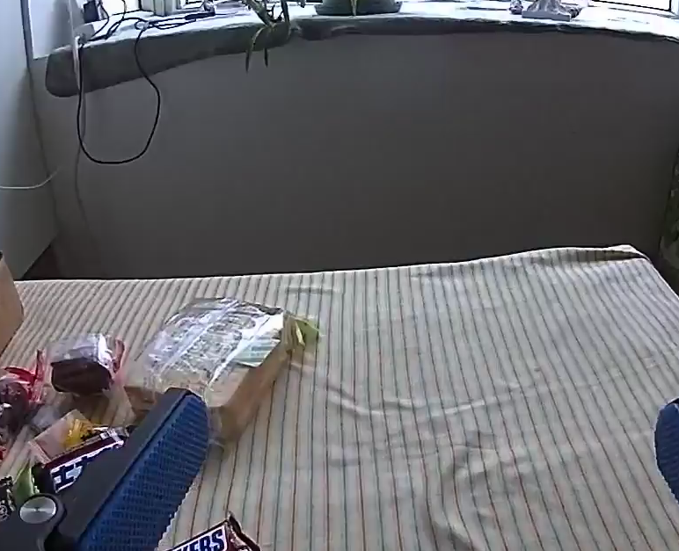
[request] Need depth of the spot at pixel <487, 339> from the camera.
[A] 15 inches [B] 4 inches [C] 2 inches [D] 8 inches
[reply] A
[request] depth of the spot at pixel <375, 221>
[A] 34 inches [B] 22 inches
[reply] A
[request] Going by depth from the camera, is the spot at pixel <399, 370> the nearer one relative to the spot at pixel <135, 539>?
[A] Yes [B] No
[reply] B
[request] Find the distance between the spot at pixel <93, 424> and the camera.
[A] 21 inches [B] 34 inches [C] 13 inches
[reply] C
